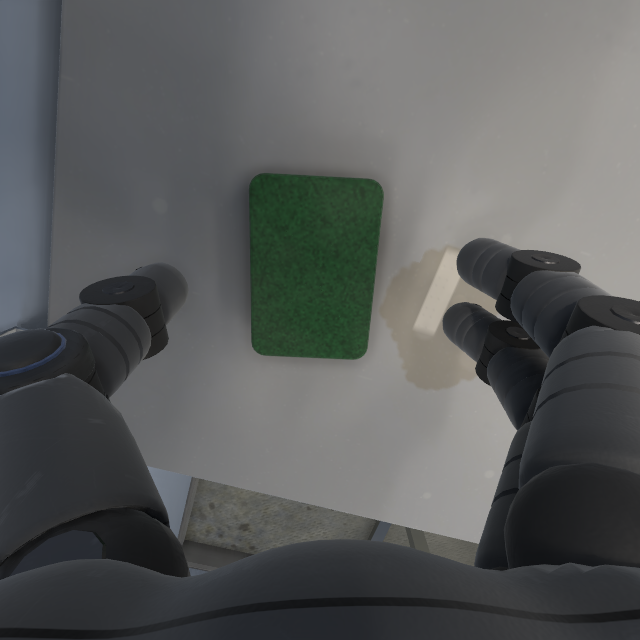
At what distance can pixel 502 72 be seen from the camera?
6.82 inches

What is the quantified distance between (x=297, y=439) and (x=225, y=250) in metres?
0.142

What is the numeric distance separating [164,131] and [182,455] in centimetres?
21.4

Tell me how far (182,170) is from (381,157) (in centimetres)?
10.9

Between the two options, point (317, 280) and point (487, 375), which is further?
point (317, 280)

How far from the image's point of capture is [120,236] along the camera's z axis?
7.89 inches

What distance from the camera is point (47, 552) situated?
46 mm

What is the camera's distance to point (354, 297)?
180 millimetres

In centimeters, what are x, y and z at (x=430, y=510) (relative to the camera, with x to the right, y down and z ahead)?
(8.8, 15.1, 27.2)

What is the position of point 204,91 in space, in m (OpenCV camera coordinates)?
(-0.059, -0.117, 0.176)

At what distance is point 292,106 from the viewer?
0.178 metres

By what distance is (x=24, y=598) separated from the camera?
0.033 metres

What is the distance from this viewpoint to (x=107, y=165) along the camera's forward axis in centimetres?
18.8

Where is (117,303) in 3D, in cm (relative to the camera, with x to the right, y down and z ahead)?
(-6.6, -0.5, 11.2)

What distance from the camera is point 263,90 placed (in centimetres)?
17.6

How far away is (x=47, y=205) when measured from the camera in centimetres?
21.7

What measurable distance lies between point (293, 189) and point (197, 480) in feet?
4.718

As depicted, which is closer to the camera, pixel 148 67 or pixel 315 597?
pixel 315 597

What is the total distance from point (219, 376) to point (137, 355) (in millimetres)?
124

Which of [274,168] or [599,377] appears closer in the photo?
[599,377]

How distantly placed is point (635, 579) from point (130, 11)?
0.250 m

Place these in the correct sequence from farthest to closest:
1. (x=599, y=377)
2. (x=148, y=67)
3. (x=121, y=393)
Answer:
1. (x=121, y=393)
2. (x=148, y=67)
3. (x=599, y=377)

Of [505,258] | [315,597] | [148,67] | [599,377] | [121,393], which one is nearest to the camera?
[315,597]
